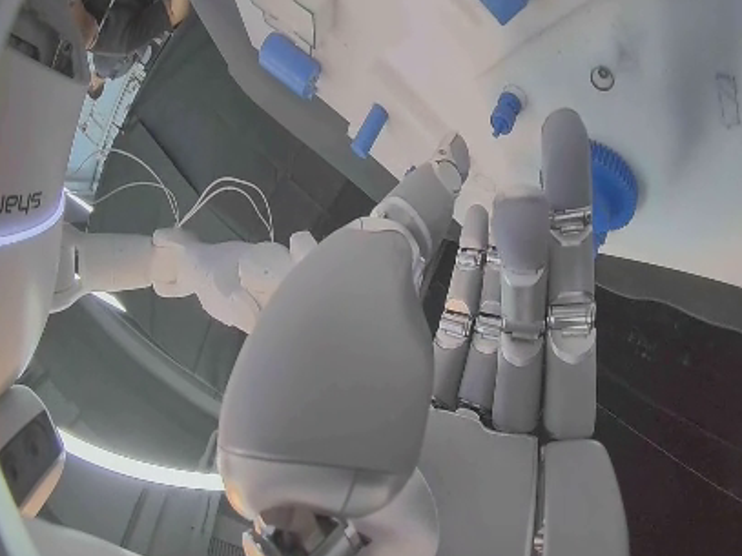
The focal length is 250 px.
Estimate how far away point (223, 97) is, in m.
0.999
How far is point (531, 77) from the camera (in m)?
0.097
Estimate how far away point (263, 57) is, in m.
0.191
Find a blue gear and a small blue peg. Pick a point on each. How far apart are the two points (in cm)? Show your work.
Blue gear: pixel (611, 190), depth ≈ 9.8 cm
Small blue peg: pixel (505, 108), depth ≈ 11.1 cm
Offset across the image ≈ 6.4 cm
Depth offset = 11.1 − 9.8 = 1.3 cm
Distance = √(offset across the image² + depth offset²) = √(6.4² + 1.3²) = 6.5 cm
